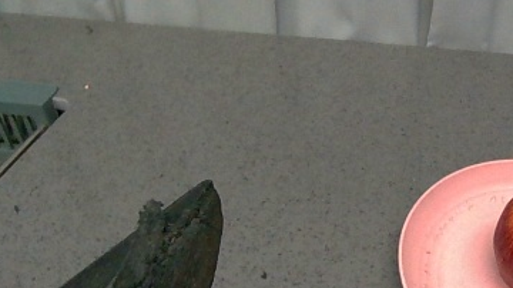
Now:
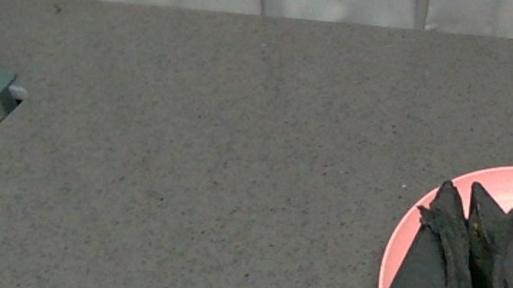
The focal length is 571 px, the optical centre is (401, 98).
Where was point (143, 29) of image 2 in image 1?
[169, 47]
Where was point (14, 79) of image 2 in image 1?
[57, 91]
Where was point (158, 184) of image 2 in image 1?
[195, 180]
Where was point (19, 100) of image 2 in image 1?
[61, 110]
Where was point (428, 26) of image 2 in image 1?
[429, 43]
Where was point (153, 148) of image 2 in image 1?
[187, 150]
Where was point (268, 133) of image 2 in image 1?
[290, 136]
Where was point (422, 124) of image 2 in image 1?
[428, 127]
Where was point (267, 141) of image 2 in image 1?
[289, 143]
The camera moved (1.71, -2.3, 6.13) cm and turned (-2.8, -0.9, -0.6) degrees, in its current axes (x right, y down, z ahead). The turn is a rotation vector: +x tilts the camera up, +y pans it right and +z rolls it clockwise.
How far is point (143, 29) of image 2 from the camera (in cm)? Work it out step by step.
In image 1: (169, 47)
Lens distortion: small
Without the rotation = (169, 47) rotated by (2.8, 0.9, 0.6) degrees = (179, 17)
Disparity in x = 179 - 143 = 36 px
Pixels from centre = 179 - 401 = -222 px
Depth = (focal length * move right - pixels from centre * move ahead) / disparity = (571 * 1.71 - (-222) * 6.13) / 36 = (976.41 - (-1360.86)) / 36 = 2337.27 / 36 = 64.9 cm
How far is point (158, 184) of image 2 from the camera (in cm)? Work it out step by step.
In image 1: (195, 180)
Lens distortion: small
Without the rotation = (195, 180) rotated by (2.8, 0.9, 0.6) degrees = (206, 149)
Disparity in x = 206 - 158 = 48 px
Pixels from centre = 206 - 401 = -195 px
Depth = (focal length * move right - pixels from centre * move ahead) / disparity = (571 * 1.71 - (-195) * 6.13) / 48 = (976.41 - (-1195.35)) / 48 = 2171.76 / 48 = 45.2 cm
